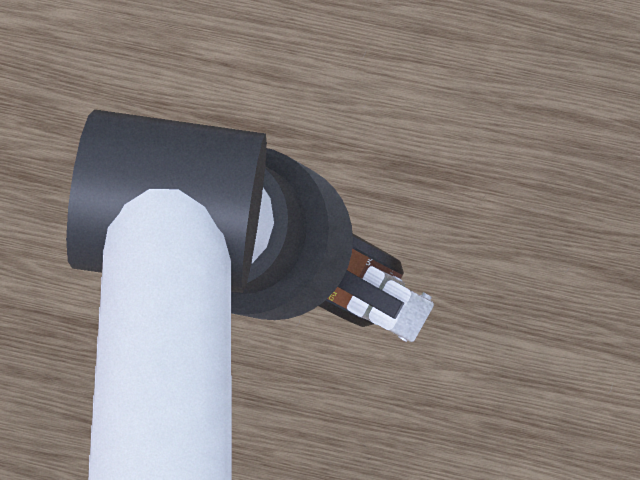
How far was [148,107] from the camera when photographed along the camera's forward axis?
7.107 feet

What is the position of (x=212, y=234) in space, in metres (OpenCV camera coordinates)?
(-0.036, -0.002, 0.656)

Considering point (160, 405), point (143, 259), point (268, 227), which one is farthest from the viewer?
point (268, 227)

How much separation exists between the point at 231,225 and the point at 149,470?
0.384 ft

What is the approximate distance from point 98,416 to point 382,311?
259mm

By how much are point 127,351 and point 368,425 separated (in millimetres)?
1419

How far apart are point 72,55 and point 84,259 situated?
5.058 feet

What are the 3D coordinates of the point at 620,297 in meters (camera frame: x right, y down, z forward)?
(0.316, 0.061, 2.086)

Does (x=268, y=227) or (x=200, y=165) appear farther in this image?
(x=268, y=227)

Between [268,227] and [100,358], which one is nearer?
[100,358]

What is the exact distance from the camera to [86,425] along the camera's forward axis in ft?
6.582

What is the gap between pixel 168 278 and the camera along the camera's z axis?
0.630 meters

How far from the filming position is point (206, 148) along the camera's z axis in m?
0.669

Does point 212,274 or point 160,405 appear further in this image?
point 212,274

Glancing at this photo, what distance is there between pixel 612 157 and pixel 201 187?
1540mm

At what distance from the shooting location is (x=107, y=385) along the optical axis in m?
0.605

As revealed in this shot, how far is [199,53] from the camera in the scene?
2198 millimetres

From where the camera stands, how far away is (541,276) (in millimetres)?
2094

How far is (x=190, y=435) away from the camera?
0.584m

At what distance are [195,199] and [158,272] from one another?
0.039 metres

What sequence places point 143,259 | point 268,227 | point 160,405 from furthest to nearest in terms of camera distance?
point 268,227 > point 143,259 > point 160,405

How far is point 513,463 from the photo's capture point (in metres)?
2.003

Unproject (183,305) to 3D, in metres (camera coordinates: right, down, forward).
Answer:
(-0.043, 0.021, 0.622)
